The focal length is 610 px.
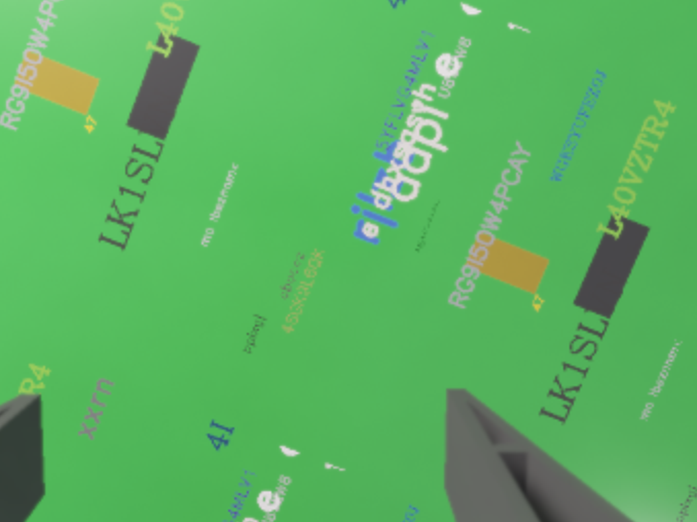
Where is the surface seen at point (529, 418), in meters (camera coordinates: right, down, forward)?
(0.061, 0.052, 0.216)

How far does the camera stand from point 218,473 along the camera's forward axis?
22.0 cm

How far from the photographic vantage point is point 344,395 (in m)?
0.21

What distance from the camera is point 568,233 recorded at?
0.20m

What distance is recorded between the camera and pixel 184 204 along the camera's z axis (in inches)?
7.93

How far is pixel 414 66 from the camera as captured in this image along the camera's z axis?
19.2 centimetres

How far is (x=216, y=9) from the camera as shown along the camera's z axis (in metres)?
0.19

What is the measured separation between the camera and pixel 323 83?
0.19 m

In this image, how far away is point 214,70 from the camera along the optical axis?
19.3cm

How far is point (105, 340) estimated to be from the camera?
211mm
